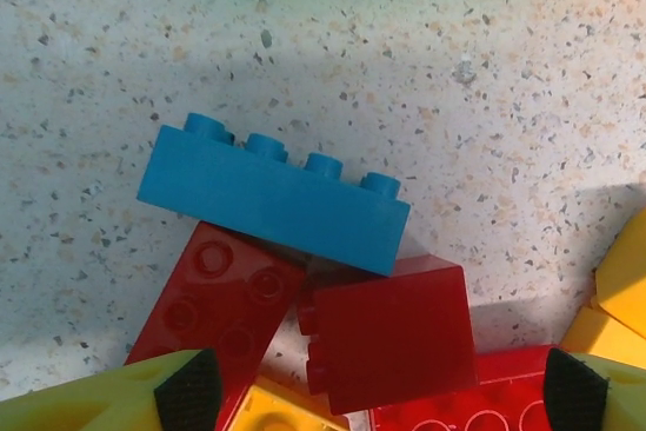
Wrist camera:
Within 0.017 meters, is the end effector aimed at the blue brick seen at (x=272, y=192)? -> no
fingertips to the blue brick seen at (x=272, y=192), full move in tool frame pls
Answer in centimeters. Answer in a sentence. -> The hand-frame displacement from the fingertips to the blue brick seen at (x=272, y=192) is 2.7 centimeters to the left, 2.5 centimeters up and 3.3 centimeters forward.
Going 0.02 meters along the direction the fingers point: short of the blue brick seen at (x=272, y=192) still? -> yes
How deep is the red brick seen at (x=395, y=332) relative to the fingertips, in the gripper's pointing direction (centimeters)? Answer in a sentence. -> To be level with the red brick seen at (x=395, y=332), the gripper must still advance 2.0 centimeters.
